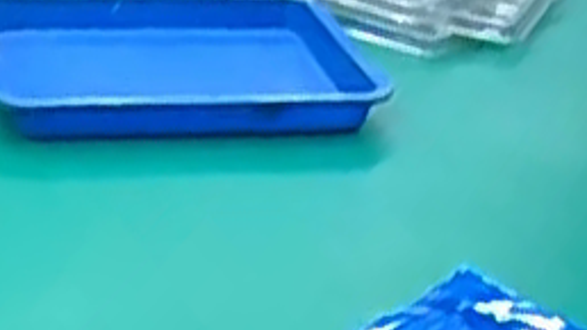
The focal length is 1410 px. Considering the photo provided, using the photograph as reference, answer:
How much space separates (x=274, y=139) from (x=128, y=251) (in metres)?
0.154

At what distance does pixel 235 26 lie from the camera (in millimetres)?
844

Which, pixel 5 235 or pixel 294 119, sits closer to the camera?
pixel 5 235

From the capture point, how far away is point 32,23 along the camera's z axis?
0.800 metres

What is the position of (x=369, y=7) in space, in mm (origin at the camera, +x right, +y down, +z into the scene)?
(49, -100, 898)

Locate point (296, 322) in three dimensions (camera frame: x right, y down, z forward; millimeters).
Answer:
(1, 64, 579)

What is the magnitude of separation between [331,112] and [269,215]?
0.088 m

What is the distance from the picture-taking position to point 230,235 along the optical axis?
0.649 metres

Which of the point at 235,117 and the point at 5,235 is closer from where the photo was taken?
the point at 5,235

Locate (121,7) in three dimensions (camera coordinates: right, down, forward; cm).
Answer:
(-10.2, -9.4, 84.0)

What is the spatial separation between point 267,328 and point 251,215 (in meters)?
0.111

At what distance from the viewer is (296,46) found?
83.0cm

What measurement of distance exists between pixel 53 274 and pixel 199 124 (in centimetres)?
16.8

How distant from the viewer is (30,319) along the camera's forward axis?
0.547 metres

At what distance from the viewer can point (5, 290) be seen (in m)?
0.563

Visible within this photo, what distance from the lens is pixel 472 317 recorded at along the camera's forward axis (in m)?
0.598

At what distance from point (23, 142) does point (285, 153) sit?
136mm

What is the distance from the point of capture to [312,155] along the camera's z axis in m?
0.740

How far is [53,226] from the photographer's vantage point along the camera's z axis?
61.3cm
